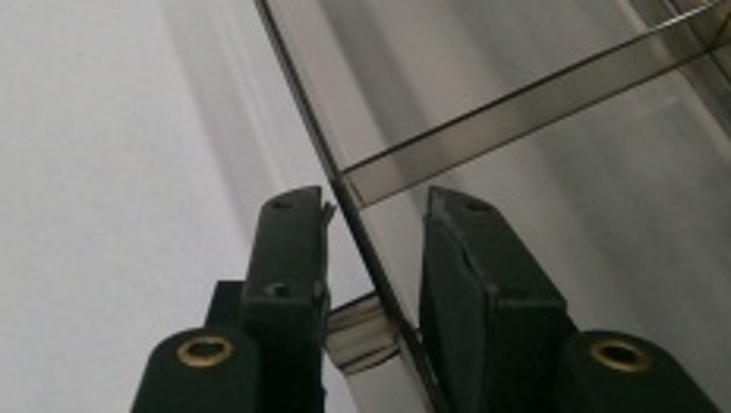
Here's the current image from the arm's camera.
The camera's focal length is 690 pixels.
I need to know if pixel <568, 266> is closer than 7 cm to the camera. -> no
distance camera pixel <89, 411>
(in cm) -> roughly 14.3 cm
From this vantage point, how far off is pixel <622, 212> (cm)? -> roughly 14.6 cm
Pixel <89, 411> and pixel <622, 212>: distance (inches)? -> roughly 4.7 in
